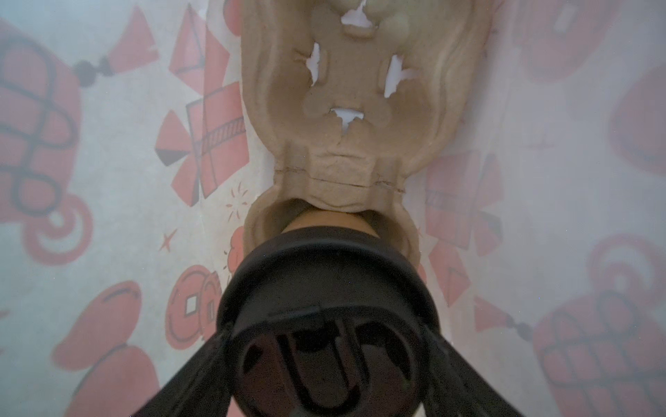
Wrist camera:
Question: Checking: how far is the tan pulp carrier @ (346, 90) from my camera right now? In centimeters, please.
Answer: 13.5 centimeters

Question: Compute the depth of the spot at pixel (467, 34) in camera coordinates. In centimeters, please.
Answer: 11.0 centimeters

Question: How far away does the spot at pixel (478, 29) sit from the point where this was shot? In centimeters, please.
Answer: 11.1 centimeters

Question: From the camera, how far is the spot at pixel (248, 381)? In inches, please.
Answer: 3.1 inches

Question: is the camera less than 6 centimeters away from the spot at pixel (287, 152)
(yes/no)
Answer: No

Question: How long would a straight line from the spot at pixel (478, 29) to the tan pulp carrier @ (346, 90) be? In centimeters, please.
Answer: 6.7 centimeters

